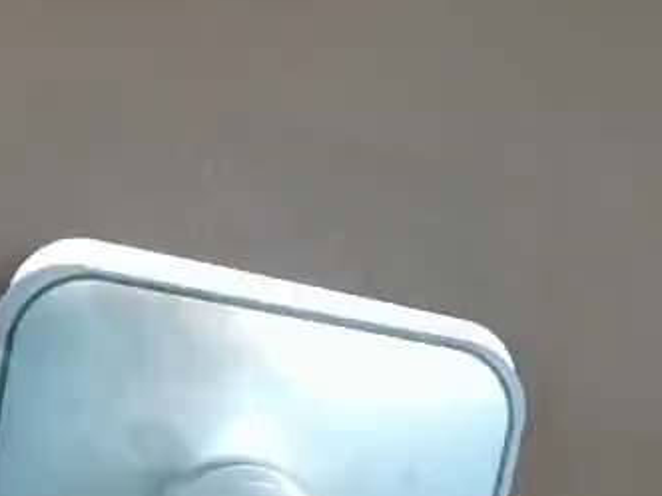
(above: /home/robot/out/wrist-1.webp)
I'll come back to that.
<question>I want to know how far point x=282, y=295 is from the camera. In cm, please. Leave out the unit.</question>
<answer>20.3</answer>
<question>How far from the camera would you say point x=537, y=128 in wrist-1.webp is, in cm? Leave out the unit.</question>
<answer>25.2</answer>
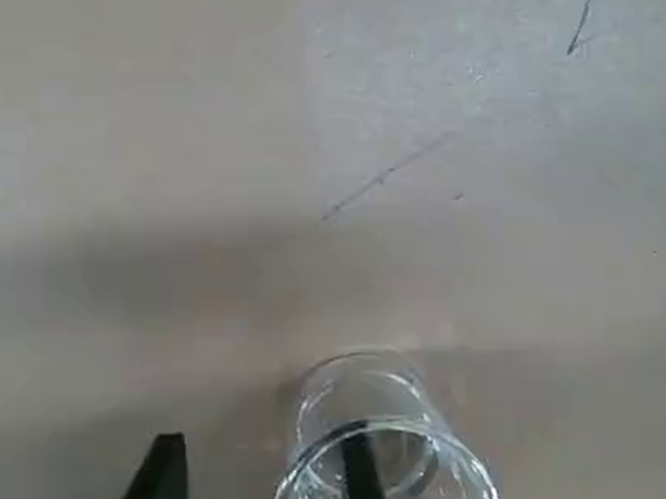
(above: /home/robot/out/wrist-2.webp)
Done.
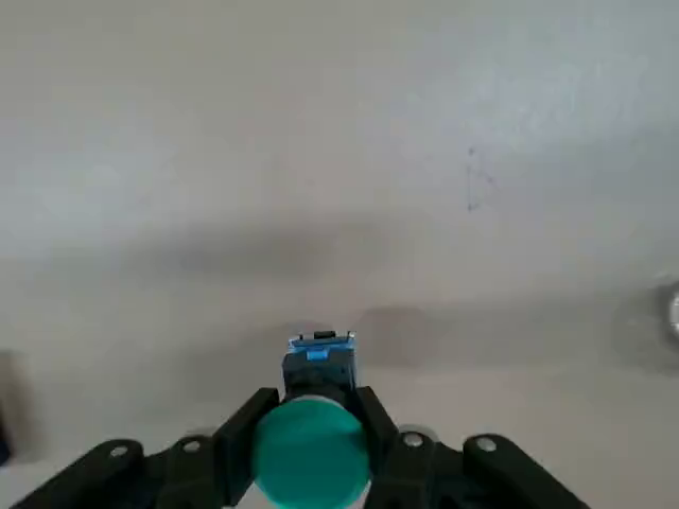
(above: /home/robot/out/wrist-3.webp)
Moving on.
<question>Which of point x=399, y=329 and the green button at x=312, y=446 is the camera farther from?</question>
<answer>point x=399, y=329</answer>
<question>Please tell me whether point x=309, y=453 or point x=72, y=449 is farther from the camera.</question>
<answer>point x=72, y=449</answer>
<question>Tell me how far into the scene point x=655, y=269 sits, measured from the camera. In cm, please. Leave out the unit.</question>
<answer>21.9</answer>
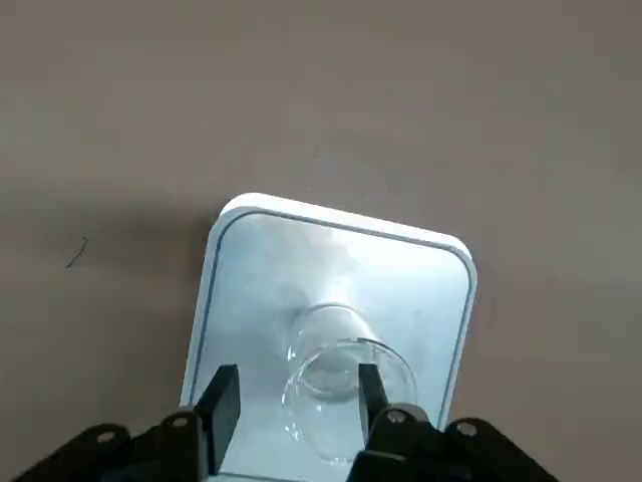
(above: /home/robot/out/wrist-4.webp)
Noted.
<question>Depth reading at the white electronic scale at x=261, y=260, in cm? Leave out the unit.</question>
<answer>19.8</answer>
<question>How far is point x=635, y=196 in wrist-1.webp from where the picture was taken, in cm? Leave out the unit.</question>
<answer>25.9</answer>
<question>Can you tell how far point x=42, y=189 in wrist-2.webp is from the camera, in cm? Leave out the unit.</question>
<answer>18.7</answer>
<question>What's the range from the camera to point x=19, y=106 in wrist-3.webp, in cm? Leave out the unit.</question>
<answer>22.9</answer>
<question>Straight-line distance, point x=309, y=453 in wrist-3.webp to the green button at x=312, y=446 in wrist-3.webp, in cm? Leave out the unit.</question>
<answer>0.2</answer>
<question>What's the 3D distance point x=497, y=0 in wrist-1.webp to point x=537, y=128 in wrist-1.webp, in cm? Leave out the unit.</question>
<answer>4.0</answer>
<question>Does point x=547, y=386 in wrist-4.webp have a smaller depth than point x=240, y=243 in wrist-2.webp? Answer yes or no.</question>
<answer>No</answer>
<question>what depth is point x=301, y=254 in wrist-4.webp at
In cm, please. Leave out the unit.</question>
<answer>20.0</answer>
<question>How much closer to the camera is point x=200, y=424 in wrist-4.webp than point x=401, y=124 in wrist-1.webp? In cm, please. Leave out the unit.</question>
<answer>13.4</answer>
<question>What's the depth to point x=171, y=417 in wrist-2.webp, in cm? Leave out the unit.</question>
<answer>19.6</answer>
